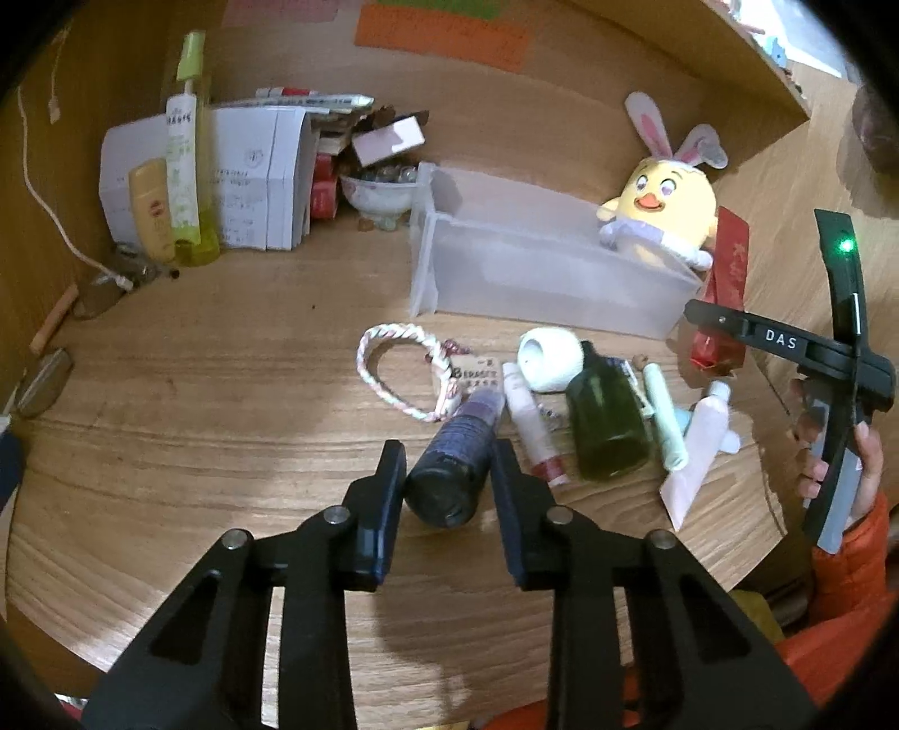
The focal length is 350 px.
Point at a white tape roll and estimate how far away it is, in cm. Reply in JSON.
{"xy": [548, 356], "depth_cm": 19.5}
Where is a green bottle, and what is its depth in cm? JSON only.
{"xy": [607, 421], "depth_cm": 16.0}
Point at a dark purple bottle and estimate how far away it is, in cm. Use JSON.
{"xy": [455, 455], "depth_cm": 11.0}
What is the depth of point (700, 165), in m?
0.348
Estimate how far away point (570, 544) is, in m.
0.067
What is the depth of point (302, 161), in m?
0.259
